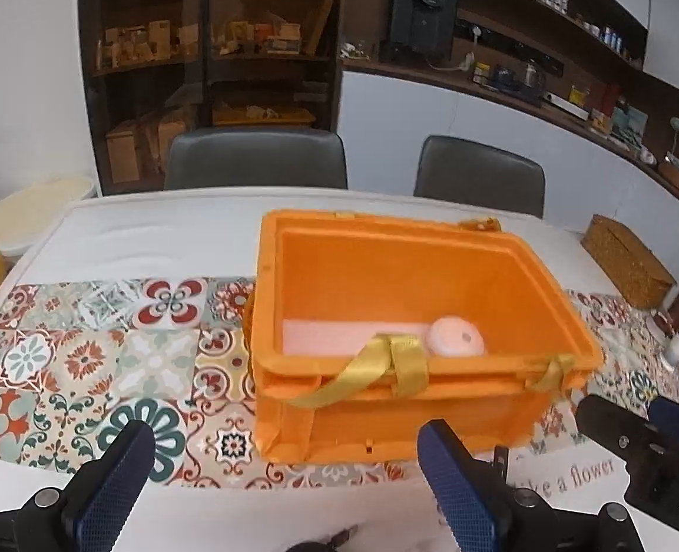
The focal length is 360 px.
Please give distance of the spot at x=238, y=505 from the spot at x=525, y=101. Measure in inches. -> approx. 66.3 in
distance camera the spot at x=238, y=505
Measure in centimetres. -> approx. 24.9 cm
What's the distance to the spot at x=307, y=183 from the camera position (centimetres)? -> approx. 74.8 cm
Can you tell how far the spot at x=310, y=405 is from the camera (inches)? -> approx. 8.5 in
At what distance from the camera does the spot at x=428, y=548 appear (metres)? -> approx. 0.240 m
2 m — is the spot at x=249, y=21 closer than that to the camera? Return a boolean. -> true
